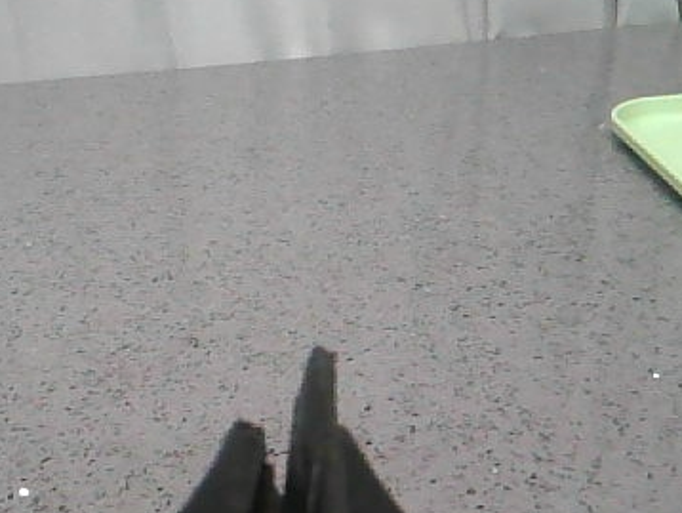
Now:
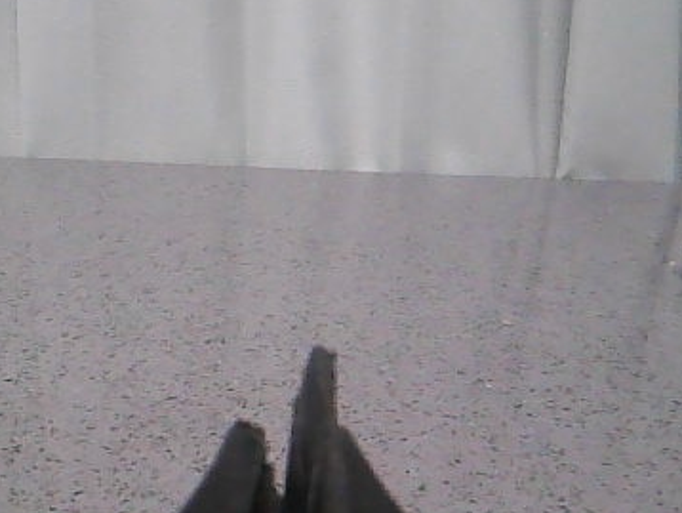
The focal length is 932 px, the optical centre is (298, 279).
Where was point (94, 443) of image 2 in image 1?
[56, 405]
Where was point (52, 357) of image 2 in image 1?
[5, 317]
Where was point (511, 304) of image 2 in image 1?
[446, 195]
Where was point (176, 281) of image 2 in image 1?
[117, 214]
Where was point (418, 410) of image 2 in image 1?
[361, 326]
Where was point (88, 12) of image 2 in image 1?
out of view
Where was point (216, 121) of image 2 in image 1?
[138, 26]
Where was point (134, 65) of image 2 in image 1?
out of view
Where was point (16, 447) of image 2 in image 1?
out of view
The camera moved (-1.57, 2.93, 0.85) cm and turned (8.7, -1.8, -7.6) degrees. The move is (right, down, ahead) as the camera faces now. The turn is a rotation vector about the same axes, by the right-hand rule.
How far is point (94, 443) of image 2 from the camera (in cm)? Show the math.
Same point in image 1: (56, 405)
Lens distortion: small
Without the rotation = (56, 405) rotated by (-8.7, 1.8, 7.6) degrees = (56, 519)
Parallax in y = 519 - 443 = 76 px
Pixels from centre = 519 - 279 = 240 px
Depth = (focal length · move down - pixels from centre · move ahead) / parallax = (932 · 2.93 - 240 · 0.85) / 76 = (2730.76 - 204) / 76 = 2526.76 / 76 = 33.2 cm
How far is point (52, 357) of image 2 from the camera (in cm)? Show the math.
Same point in image 1: (5, 317)
Lens distortion: small
Without the rotation = (5, 317) rotated by (-8.7, 1.8, 7.6) degrees = (21, 422)
Parallax in y = 422 - 357 = 65 px
Pixels from centre = 422 - 279 = 143 px
Depth = (focal length · move down - pixels from centre · move ahead) / parallax = (932 · 2.93 - 143 · 0.85) / 65 = (2730.76 - 121.55) / 65 = 2609.21 / 65 = 40.1 cm
